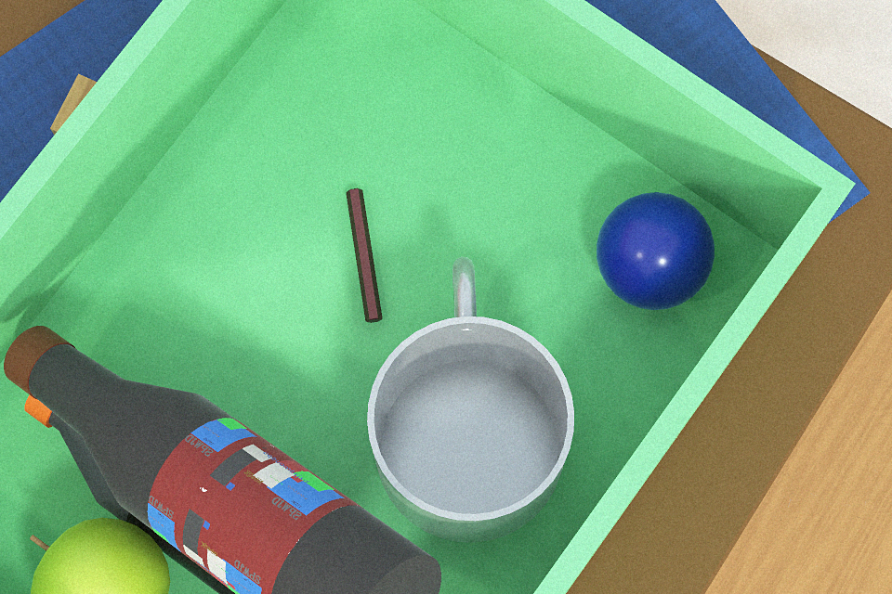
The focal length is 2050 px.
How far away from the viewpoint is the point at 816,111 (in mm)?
1039

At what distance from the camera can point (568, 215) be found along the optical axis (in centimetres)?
102.3

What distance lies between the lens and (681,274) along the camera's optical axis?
38.01 inches

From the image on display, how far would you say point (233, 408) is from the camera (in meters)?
1.00

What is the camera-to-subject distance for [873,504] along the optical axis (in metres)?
1.75

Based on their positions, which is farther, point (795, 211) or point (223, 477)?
point (795, 211)

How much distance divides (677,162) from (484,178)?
0.320ft

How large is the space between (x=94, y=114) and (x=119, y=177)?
81 millimetres

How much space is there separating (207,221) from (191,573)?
0.18 meters

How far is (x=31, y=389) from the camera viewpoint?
3.065 ft

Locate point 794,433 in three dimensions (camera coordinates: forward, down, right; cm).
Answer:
(100.3, 6.7, 17.0)

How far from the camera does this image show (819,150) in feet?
3.39

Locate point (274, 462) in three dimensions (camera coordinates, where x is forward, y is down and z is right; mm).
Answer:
(863, 70, -72)

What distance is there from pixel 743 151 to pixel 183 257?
28.4 cm

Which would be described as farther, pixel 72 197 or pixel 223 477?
pixel 72 197

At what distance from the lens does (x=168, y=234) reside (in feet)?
3.35
